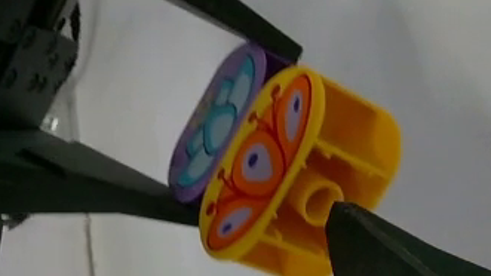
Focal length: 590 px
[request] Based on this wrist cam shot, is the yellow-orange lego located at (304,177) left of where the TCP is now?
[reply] No.
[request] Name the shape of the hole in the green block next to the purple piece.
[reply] The block is yellow, with a round hole.
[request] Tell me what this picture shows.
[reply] A dark gripper is by a yellow toy block with an orange decorated face and a purple piece with a light blue design, against a plain pale surface.
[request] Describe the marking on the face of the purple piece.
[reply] A light blue flower-like design
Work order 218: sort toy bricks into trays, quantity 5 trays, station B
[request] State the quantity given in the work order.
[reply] 5 trays
